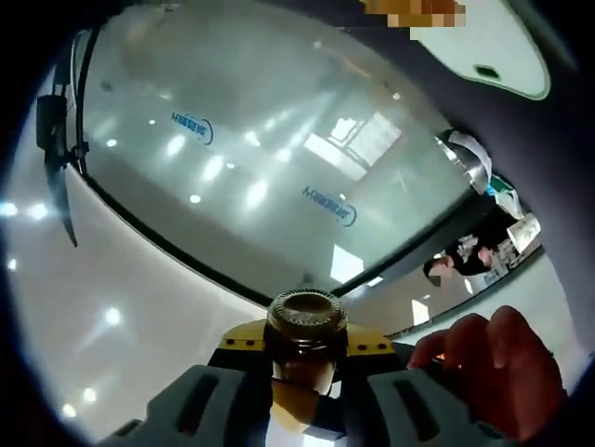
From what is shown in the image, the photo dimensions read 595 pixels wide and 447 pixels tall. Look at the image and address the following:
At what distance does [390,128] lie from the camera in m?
0.540

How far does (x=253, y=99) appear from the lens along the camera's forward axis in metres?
0.535

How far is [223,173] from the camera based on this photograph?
2.467ft

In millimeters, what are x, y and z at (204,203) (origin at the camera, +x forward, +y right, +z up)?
(887, -522, 131)

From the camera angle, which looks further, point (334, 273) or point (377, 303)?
point (377, 303)

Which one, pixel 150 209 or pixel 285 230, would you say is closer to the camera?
pixel 285 230

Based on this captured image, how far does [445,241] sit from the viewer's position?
72.4cm

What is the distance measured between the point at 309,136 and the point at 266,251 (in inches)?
25.85

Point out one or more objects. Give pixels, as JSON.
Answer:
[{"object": "white cutting board", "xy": [483, 46]}, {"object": "dark tabletop", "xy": [558, 140]}]

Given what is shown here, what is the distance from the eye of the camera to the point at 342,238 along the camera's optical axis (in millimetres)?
888

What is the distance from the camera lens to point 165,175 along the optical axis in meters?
0.800

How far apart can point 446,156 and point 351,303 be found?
3.218ft

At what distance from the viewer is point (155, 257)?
116.4cm

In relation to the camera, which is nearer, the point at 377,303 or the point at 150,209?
the point at 150,209

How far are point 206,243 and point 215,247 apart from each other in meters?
0.064

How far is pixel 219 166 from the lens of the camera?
0.729 m

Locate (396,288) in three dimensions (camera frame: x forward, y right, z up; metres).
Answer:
(1.185, 0.594, -0.392)

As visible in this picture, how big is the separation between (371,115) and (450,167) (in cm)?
36.2
